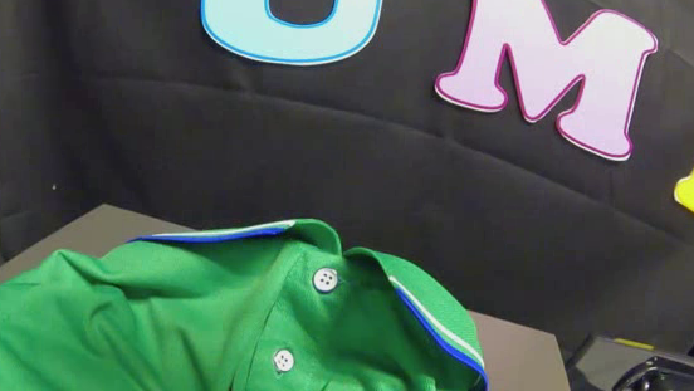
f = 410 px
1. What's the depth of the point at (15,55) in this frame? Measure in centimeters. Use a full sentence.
From where the picture was taken, the point at (15,55) is about 61.5 cm away.
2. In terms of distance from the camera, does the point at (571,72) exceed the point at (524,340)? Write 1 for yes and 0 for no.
1
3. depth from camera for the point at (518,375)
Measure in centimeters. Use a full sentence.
The point at (518,375) lies at roughly 23.4 cm from the camera.
